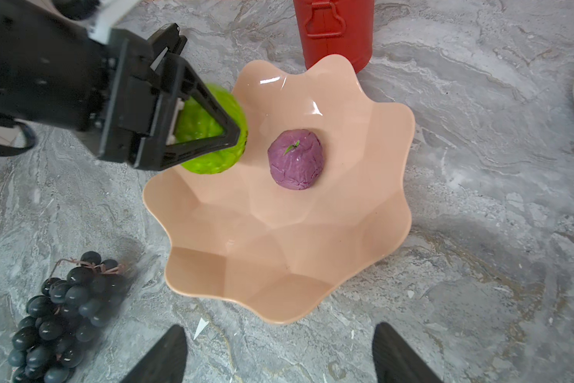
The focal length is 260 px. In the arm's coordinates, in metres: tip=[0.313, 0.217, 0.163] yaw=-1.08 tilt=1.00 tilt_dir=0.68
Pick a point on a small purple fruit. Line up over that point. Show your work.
Small purple fruit: at (295, 161)
Spot straight below the gripper: (324, 340)
Gap right in the picture ≈ -0.006 m
Gap up in the picture ≈ 0.135 m
Picture right, in the arm's axes = (cos(yaw), sin(yaw)) = (cos(-1.08), sin(-1.08)) = (0.471, -0.882)
Picture up, in the arm's axes = (-sin(yaw), cos(yaw)) = (0.882, 0.471)
Move = gap right × picture right + gap up × picture up = -0.006 × (0.471, -0.882) + 0.135 × (0.882, 0.471) = (0.116, 0.069) m
Goal = tip + move = (0.313, 0.217) + (0.116, 0.069) = (0.429, 0.286) m
Distance to move = √(0.116² + 0.069²) = 0.135 m
Lined up to begin with (within 0.02 m)? 0.135 ≥ 0.02, so no
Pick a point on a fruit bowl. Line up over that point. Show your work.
Fruit bowl: at (286, 307)
Spot straight below the gripper: (324, 340)
Gap right in the picture ≈ -0.018 m
Gap up in the picture ≈ 0.020 m
Picture right, in the arm's axes = (cos(yaw), sin(yaw)) = (cos(-1.08), sin(-1.08)) = (0.471, -0.882)
Picture up, in the arm's axes = (-sin(yaw), cos(yaw)) = (0.882, 0.471)
Move = gap right × picture right + gap up × picture up = -0.018 × (0.471, -0.882) + 0.020 × (0.882, 0.471) = (0.009, 0.025) m
Goal = tip + move = (0.313, 0.217) + (0.009, 0.025) = (0.322, 0.242) m
Distance to move = √(0.009² + 0.025²) = 0.027 m
Lined up to begin with (within 0.02 m)? 0.027 ≥ 0.02, so no
